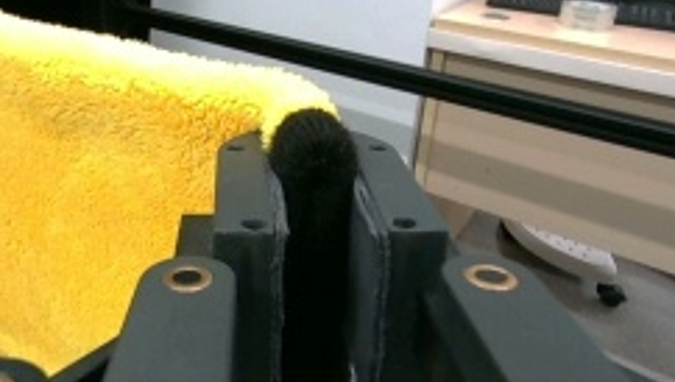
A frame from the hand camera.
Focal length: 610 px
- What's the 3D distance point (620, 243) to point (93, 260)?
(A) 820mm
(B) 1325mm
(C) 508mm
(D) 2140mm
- (B)
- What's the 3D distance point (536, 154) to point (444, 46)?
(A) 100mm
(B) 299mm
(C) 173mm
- (B)
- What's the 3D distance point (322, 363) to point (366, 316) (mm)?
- 15mm
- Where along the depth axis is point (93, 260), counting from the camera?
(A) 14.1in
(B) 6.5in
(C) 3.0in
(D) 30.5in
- (B)
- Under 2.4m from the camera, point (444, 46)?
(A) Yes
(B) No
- (A)
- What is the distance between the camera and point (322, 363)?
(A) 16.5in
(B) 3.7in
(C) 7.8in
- (B)
